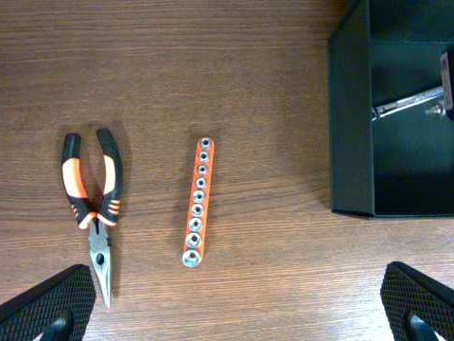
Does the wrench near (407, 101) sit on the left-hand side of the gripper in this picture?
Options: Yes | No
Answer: No
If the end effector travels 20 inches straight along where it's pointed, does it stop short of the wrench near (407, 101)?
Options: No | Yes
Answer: No
